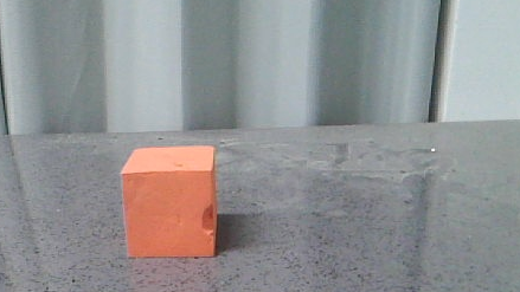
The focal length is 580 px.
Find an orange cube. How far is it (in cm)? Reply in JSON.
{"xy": [168, 182], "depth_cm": 37.6}
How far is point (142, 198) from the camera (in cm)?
38.1
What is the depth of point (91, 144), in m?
0.683
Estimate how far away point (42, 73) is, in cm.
72.5
